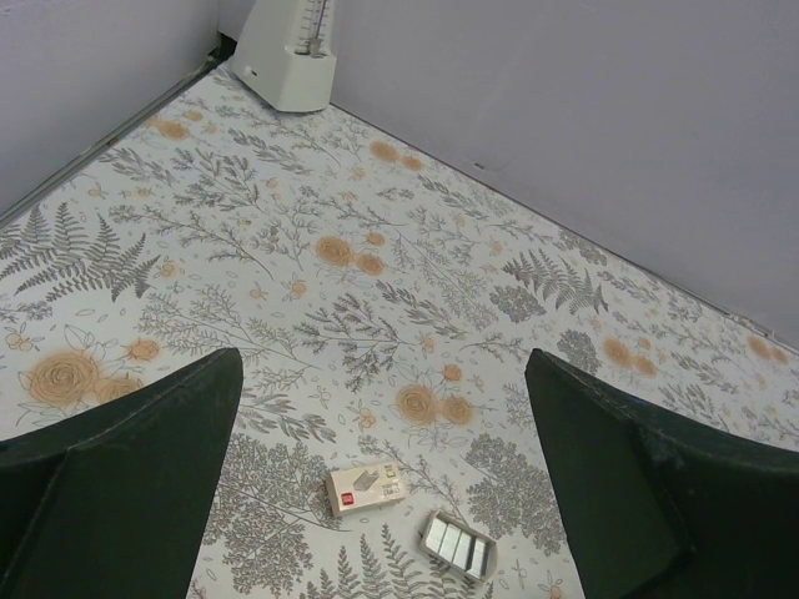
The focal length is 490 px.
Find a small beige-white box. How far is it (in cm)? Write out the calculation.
Pixel: (372, 486)
Endpoints: (328, 495), (400, 477)
Size in pixels = √((400 - 328)² + (495 - 477)²) = 74 px
Physical size ≈ 5.6 cm
Distance from the camera = focal length · physical size / size in pixels = 490 · 5.6 / 74 = 37.1 cm
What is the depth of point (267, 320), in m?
0.439
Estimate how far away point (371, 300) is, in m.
0.495
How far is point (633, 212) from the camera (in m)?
0.689
